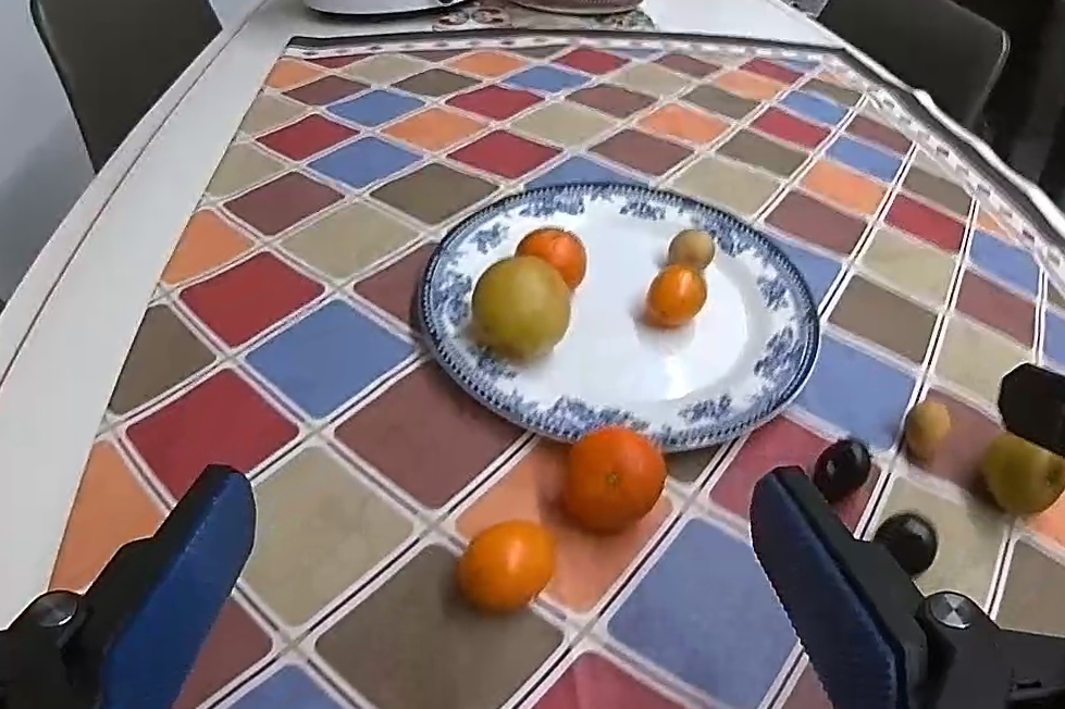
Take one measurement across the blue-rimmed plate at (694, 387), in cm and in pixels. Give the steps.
True span ≈ 21.7 cm
Opposite edges: (418, 293), (818, 334)
Span in pixels = sqrt((818 - 418)^2 + (334 - 293)^2) = 402 px
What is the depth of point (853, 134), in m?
0.57
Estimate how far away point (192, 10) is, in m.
0.90
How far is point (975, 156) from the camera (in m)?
0.56
